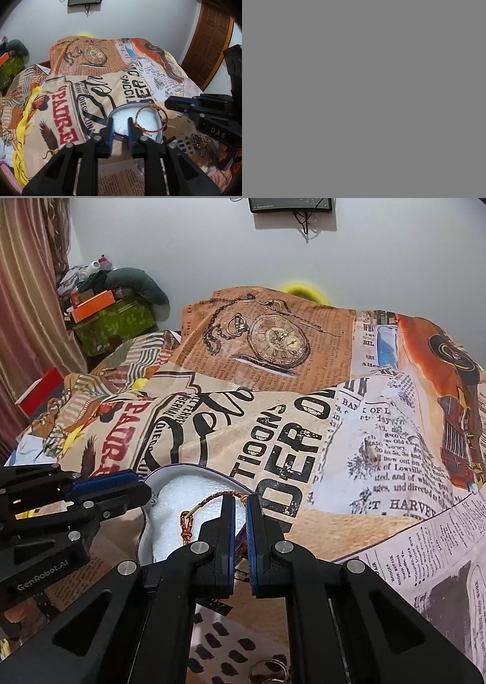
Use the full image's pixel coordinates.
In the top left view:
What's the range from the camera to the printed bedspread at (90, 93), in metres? 0.209 metres
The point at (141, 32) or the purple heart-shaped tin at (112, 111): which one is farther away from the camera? the point at (141, 32)
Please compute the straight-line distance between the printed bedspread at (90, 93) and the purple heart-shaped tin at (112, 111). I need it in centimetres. 8.1 centimetres
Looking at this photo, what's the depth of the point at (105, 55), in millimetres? 457 millimetres
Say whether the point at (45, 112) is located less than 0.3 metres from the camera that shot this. yep
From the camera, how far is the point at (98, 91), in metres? 0.224 metres
